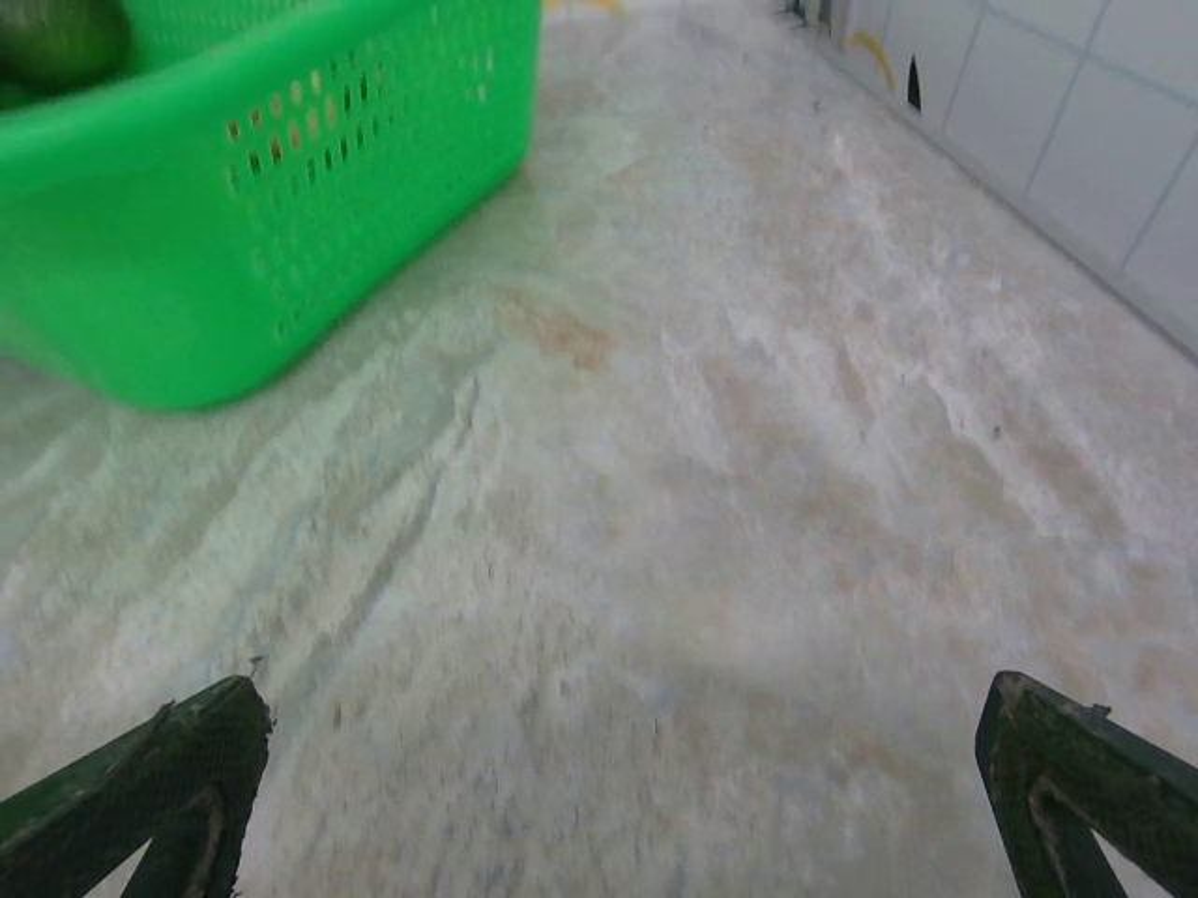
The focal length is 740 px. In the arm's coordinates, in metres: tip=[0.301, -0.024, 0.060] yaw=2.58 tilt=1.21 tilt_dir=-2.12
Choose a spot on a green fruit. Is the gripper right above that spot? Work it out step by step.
Green fruit: at (60, 45)
Where the gripper would land: (631, 839)
Offset right in the image ≈ -0.274 m
Offset up in the image ≈ 0.349 m
Image right, in the arm's axes = (cos(yaw), sin(yaw)) = (cos(2.58), sin(2.58)) = (-0.846, 0.533)
Image up, in the arm's axes = (-sin(yaw), cos(yaw)) = (-0.533, -0.846)
Move = offset right * image right + offset up * image up = -0.274 * (-0.846, 0.533) + 0.349 * (-0.533, -0.846) = (0.046, -0.441) m
Goal = tip + move = (0.301, -0.024) + (0.046, -0.441) = (0.347, -0.465) m
Length of the move = sqrt(0.046^2 + (-0.441)^2) = 0.443 m
Lined up (within 0.02 m)? 0.443 >= 0.02, so no
